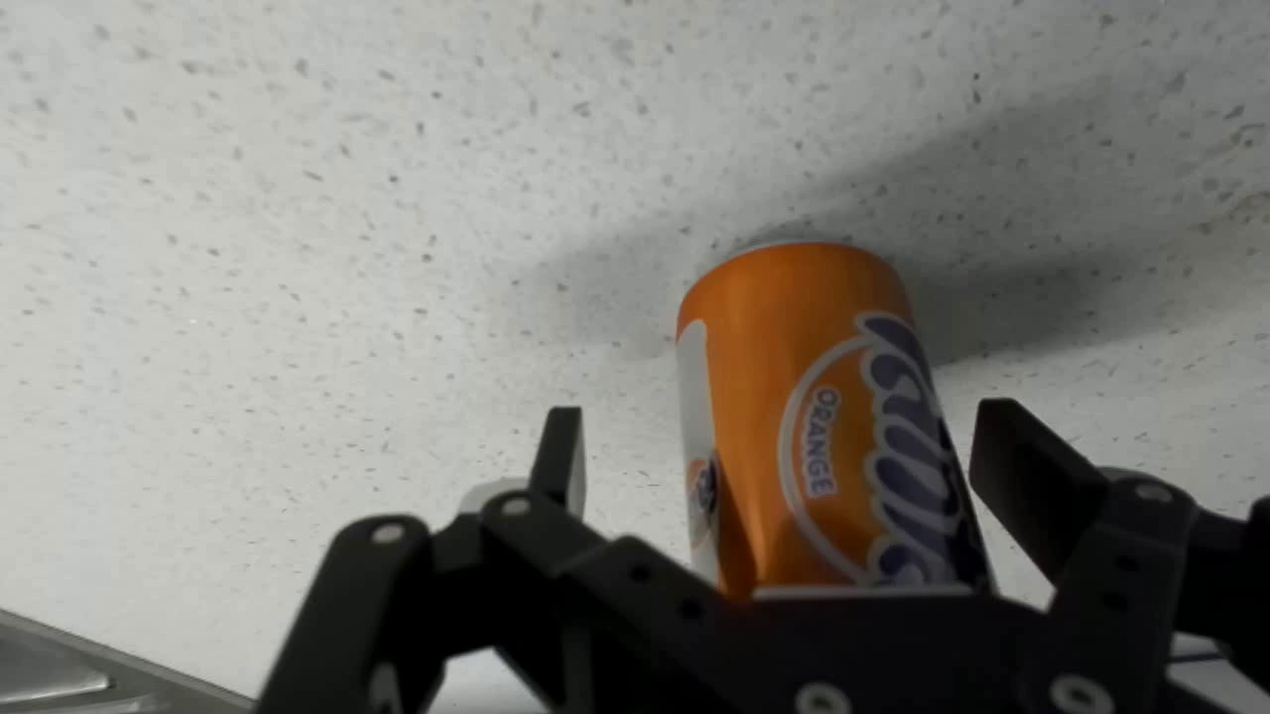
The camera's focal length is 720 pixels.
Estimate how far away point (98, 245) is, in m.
0.174
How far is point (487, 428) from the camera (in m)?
0.234
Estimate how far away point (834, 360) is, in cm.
14.5
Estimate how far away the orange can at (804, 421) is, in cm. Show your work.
Real span ≈ 5.4 cm
Endpoints: (682, 430), (942, 413)
Span in the image = sqrt((942 - 682)^2 + (430 - 413)^2) = 261 px
Depth = focal length * real span / span in the image = 720 * 5.4 / 261 = 14.9 cm
